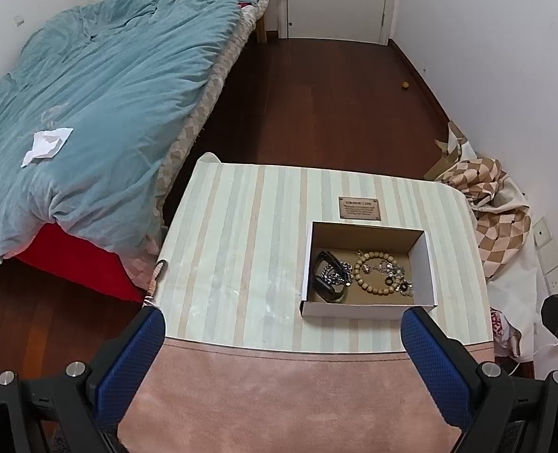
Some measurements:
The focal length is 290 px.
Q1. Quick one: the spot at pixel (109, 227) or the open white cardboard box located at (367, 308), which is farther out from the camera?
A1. Looks like the spot at pixel (109, 227).

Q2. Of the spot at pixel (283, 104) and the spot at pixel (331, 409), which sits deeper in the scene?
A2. Probably the spot at pixel (283, 104).

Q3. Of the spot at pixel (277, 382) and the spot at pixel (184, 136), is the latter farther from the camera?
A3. Yes

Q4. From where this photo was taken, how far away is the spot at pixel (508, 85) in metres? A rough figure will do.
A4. The camera is 0.74 m from the spot at pixel (508, 85).

